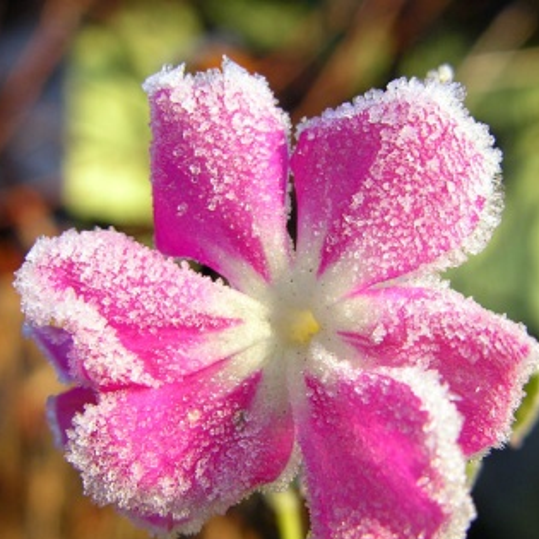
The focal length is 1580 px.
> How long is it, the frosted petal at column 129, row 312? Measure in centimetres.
1.3
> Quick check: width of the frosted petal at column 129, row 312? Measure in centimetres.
0.7
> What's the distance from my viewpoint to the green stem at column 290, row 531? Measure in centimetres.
10.5
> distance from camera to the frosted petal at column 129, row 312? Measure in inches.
3.3
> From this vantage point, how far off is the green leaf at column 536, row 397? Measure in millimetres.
92
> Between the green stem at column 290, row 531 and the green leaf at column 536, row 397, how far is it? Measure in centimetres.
2.1
